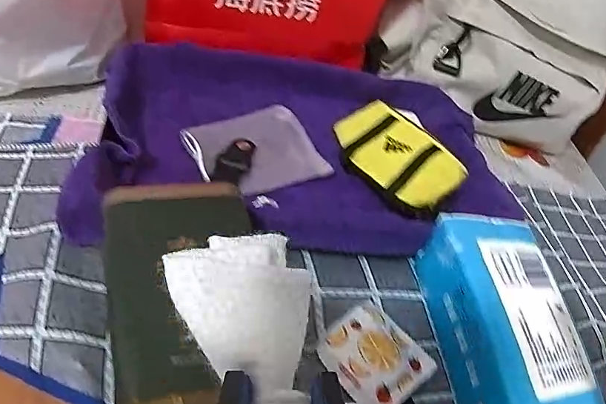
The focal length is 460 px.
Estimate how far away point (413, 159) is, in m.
0.340
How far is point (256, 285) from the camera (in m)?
0.146
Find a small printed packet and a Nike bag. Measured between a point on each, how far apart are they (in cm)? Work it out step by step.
Small printed packet: at (375, 356), depth ≈ 27.2 cm
Nike bag: at (509, 75), depth ≈ 43.2 cm
Offset in the image plane ≈ 33.8 cm
Depth offset = 43.2 - 27.2 = 16.0 cm
Total distance = sqrt(offset in the image plane^2 + depth offset^2) = sqrt(33.8^2 + 16.0^2) = 37.4 cm
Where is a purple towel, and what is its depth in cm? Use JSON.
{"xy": [290, 98], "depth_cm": 42.3}
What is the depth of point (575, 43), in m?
0.423
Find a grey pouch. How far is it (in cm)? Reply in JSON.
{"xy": [264, 153], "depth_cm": 35.7}
